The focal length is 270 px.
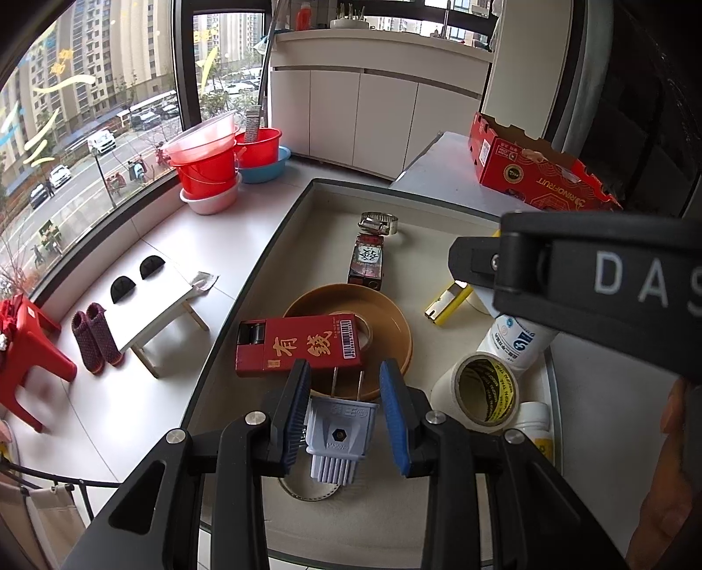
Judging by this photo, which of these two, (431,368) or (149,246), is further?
(149,246)

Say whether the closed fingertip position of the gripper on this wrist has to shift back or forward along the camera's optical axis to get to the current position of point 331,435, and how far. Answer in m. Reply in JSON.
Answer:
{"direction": "back", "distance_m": 0.023}

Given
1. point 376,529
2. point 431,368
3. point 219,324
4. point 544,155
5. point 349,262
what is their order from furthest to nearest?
point 219,324, point 544,155, point 349,262, point 431,368, point 376,529

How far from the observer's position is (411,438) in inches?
2.83

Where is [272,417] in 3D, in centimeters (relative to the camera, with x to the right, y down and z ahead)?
(-2.4, 3.9, 8.1)

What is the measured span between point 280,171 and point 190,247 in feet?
2.256

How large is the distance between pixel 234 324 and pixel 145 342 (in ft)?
2.446

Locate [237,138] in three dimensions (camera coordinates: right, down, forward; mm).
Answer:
(-597, -903, 1227)

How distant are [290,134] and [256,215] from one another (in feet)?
2.124

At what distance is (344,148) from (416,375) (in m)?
1.438

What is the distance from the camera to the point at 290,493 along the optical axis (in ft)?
0.366

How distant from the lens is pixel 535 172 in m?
0.309

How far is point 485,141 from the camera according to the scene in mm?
349

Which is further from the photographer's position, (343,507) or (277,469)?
(343,507)

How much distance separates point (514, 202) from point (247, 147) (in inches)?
50.38

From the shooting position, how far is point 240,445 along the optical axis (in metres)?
0.064

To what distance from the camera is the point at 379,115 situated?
42.40 inches

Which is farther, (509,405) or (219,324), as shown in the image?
(219,324)

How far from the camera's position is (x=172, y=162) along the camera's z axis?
0.903 m

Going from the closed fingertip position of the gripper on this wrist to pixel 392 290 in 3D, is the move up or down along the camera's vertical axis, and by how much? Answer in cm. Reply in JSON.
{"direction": "up", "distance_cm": 4.2}

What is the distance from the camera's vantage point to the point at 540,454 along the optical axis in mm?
54

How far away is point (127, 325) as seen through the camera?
21.51 inches

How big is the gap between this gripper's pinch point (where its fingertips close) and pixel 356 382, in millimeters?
19

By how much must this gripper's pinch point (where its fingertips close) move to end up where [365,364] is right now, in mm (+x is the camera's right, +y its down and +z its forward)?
(12, 3, 23)

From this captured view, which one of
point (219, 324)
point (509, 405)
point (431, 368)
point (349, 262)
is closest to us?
point (509, 405)

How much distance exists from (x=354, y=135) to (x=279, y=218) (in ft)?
1.973

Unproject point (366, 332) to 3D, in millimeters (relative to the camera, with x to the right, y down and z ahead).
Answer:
(13, 20, 163)
